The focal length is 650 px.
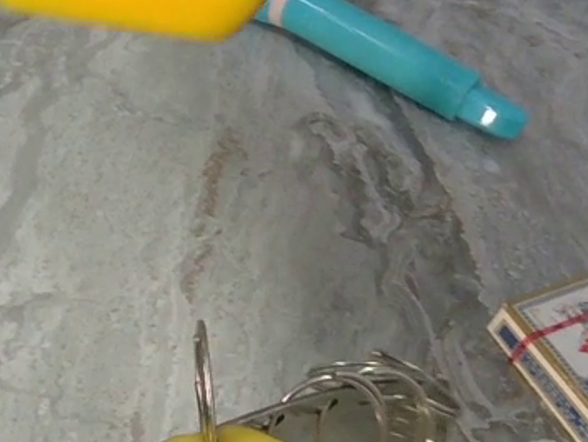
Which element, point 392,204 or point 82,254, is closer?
point 82,254

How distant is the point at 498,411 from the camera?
0.284m

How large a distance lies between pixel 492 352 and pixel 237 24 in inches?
9.54

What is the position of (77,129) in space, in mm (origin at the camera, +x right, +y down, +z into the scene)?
(-121, -51, 353)

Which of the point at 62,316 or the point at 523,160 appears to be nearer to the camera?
the point at 62,316

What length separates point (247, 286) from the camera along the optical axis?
0.302 metres

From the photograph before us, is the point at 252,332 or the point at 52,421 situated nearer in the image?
the point at 52,421

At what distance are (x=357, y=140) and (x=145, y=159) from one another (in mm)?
126

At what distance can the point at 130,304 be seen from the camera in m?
0.282

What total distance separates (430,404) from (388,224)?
0.336 ft

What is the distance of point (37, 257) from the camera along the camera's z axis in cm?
28.8

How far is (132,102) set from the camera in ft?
1.240

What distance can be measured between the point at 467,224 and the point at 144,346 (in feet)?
0.609

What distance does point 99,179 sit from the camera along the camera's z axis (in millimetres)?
329

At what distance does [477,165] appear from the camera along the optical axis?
15.58 inches

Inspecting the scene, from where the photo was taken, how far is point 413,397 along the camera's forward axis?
27.4 cm

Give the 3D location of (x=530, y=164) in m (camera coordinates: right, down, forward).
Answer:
(0.138, -0.034, 0.406)
